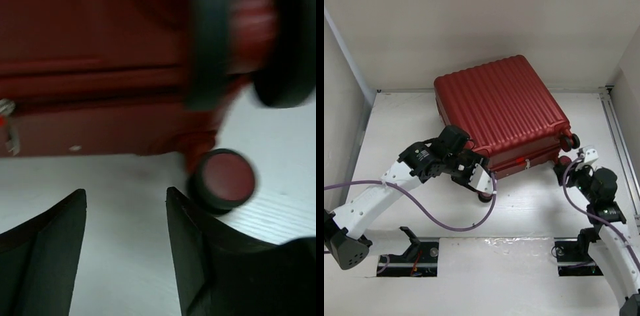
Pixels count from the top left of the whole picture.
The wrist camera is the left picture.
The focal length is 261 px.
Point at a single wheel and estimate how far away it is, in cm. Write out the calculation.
Position in the image: (225, 178)
Opposite edges: (199, 162), (246, 201)
Size in the image = √((246 - 199)² + (201 - 162)²) = 61 px
True size ≈ 4.9 cm
Distance from the camera = focal length · true size / size in the image = 261 · 4.9 / 61 = 21.0 cm
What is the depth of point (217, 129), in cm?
23.9
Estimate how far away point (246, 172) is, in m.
0.221
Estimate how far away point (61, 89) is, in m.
0.177
